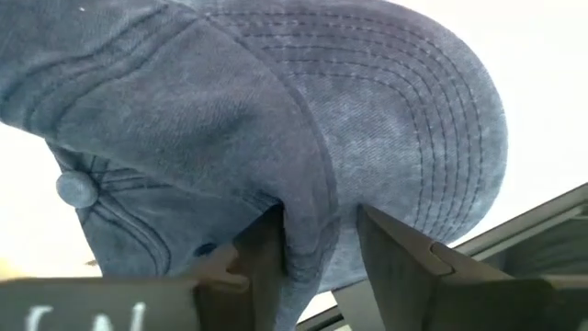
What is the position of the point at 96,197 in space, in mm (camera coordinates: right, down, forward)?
(-86, 12, 126)

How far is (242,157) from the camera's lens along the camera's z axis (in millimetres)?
108

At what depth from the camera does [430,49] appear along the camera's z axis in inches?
4.51

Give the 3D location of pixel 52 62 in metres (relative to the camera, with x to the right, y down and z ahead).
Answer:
(-0.079, -0.034, 0.095)

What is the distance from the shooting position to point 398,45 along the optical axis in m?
0.112

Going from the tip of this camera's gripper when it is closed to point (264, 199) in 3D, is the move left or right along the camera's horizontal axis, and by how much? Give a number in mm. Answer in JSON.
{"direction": "left", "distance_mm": 22}

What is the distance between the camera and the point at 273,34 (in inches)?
4.17

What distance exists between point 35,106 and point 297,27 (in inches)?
3.62

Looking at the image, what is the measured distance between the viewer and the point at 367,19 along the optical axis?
11.0 cm

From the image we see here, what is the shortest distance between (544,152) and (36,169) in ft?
0.918

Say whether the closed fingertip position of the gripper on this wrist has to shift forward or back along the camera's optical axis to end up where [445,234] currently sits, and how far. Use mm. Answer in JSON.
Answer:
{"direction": "forward", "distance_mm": 32}

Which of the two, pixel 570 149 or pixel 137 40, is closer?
pixel 137 40

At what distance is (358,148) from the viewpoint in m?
0.115

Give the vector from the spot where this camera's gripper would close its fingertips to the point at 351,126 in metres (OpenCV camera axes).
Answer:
(0.011, -0.035, 0.003)

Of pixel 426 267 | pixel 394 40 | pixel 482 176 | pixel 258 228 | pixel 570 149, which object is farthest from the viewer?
pixel 570 149

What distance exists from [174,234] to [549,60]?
21.1 centimetres

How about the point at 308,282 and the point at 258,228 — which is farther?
the point at 308,282

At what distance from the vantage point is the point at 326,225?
119mm

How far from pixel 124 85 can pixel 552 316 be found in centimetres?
12.0

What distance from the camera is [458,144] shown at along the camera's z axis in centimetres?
12.6

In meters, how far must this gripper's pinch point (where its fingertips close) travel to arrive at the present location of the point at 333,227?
0.015

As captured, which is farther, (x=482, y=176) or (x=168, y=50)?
(x=482, y=176)

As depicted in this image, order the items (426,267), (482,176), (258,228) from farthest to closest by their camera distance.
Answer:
(482,176)
(258,228)
(426,267)

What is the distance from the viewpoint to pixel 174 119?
102 mm

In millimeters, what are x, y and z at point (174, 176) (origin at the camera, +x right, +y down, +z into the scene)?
(-46, 3, 111)

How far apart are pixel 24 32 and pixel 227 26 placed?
0.061 meters

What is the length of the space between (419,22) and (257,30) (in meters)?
0.062
